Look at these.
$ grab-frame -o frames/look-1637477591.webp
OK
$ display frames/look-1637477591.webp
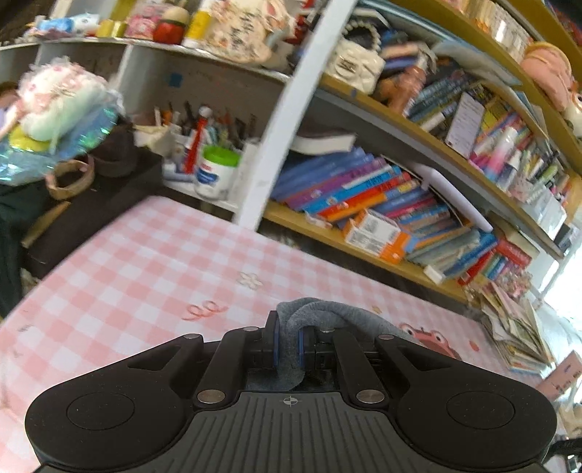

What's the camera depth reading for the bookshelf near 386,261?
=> In this image, the depth of the bookshelf near 386,261 is roughly 58.6 cm.
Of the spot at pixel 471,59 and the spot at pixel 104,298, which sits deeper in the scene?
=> Between the spot at pixel 104,298 and the spot at pixel 471,59, the one that lies farther from the camera is the spot at pixel 471,59.
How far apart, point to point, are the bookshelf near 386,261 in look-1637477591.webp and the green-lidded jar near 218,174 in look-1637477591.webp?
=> As the crow flies, the bookshelf near 386,261 in look-1637477591.webp to the green-lidded jar near 218,174 in look-1637477591.webp is 41.2 cm.
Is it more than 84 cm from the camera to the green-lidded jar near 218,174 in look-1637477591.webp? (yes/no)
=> no
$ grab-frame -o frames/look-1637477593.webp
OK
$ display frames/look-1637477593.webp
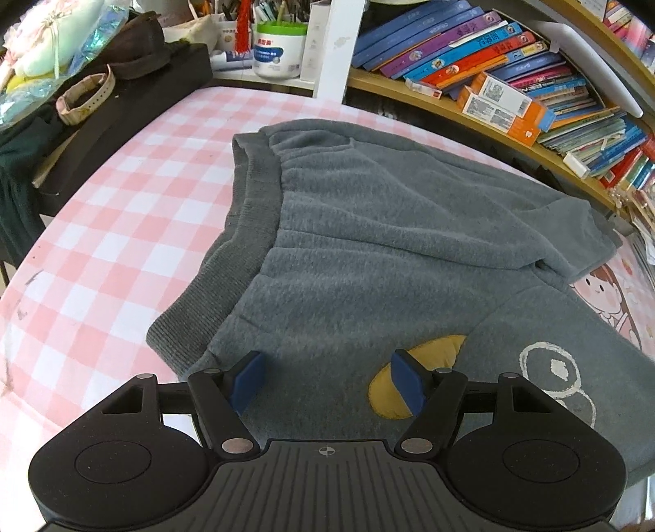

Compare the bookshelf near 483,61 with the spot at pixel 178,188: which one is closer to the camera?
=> Between the bookshelf near 483,61 and the spot at pixel 178,188, the one closer to the camera is the spot at pixel 178,188.
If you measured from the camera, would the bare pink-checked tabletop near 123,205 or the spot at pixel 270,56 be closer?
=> Between the bare pink-checked tabletop near 123,205 and the spot at pixel 270,56, the one that comes first in depth is the bare pink-checked tabletop near 123,205.
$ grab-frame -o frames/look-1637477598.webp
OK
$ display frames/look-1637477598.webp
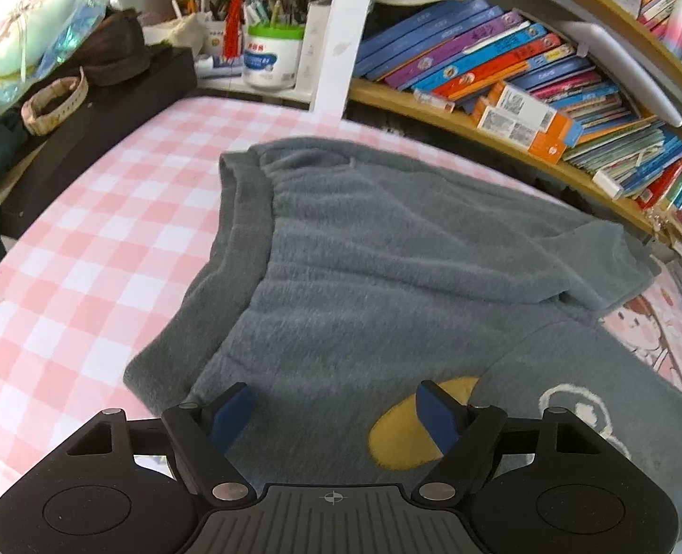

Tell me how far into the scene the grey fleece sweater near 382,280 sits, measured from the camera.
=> Along the camera's viewing axis, the grey fleece sweater near 382,280 is 21.9 cm out.
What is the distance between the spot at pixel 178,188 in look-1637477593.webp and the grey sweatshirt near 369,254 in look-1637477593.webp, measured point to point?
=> The 3D distance between the spot at pixel 178,188 in look-1637477593.webp and the grey sweatshirt near 369,254 in look-1637477593.webp comes to 17.5 cm.
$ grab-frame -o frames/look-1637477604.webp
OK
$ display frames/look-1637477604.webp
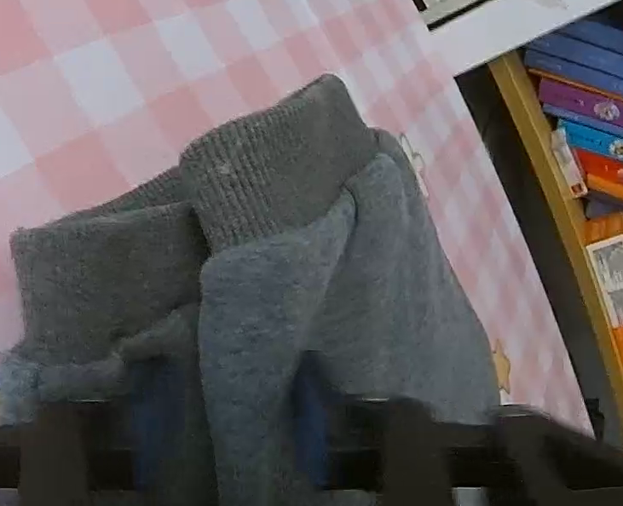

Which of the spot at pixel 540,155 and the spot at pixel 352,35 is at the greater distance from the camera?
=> Of the spot at pixel 540,155 and the spot at pixel 352,35, the one with the larger depth is the spot at pixel 540,155.
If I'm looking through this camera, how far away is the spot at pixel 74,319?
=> Relative to the camera, the spot at pixel 74,319 sits at a depth of 12.3 cm.
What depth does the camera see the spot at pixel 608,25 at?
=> In this image, the depth of the spot at pixel 608,25 is roughly 48.4 cm.
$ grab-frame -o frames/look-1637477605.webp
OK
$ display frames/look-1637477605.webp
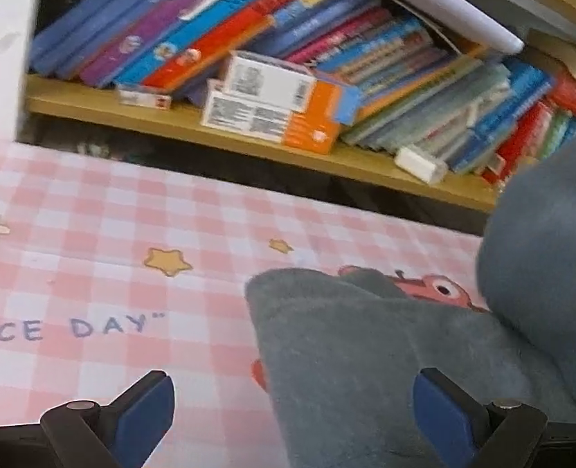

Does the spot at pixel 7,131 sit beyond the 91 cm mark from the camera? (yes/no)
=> no
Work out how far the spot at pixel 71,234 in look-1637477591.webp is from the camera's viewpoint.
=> The camera is separated from the spot at pixel 71,234 in look-1637477591.webp by 27.7 cm.
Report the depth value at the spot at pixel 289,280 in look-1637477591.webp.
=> The spot at pixel 289,280 in look-1637477591.webp has a depth from the camera of 44.7 cm.
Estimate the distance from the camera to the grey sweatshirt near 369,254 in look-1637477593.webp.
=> The grey sweatshirt near 369,254 in look-1637477593.webp is at a depth of 20.2 cm.
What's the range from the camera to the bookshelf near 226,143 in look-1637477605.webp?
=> The bookshelf near 226,143 in look-1637477605.webp sits 52.0 cm from the camera.
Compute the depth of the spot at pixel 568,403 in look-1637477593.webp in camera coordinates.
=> Along the camera's viewing axis, the spot at pixel 568,403 in look-1637477593.webp is 17.5 cm out.
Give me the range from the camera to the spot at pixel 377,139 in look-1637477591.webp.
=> The camera sees the spot at pixel 377,139 in look-1637477591.webp at a depth of 67.1 cm.
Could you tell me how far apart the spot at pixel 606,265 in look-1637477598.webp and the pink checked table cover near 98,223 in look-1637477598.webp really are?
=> Between the spot at pixel 606,265 in look-1637477598.webp and the pink checked table cover near 98,223 in look-1637477598.webp, the distance is 51.8 cm.
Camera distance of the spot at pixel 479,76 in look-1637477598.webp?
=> Looking through the camera, the spot at pixel 479,76 in look-1637477598.webp is about 43.3 cm away.
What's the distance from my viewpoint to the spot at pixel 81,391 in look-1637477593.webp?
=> The camera sees the spot at pixel 81,391 in look-1637477593.webp at a depth of 12.9 cm.
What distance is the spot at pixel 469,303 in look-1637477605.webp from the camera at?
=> The depth of the spot at pixel 469,303 in look-1637477605.webp is 46.3 cm.
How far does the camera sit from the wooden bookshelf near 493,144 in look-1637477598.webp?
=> The wooden bookshelf near 493,144 in look-1637477598.webp lies at roughly 44.3 cm from the camera.
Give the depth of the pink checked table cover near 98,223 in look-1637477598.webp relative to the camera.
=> The depth at the pink checked table cover near 98,223 in look-1637477598.webp is 22.7 cm.
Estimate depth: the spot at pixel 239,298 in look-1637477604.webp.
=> The camera's distance to the spot at pixel 239,298 in look-1637477604.webp comes out to 12.0 cm.
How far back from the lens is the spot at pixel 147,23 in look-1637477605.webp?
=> Judging by eye, the spot at pixel 147,23 in look-1637477605.webp is 50.1 cm from the camera.
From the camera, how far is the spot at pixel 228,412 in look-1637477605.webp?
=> The estimated depth of the spot at pixel 228,412 in look-1637477605.webp from the camera is 26.9 cm.
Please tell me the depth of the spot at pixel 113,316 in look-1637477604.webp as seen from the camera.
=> From where the picture was taken, the spot at pixel 113,316 in look-1637477604.webp is about 12.5 cm away.
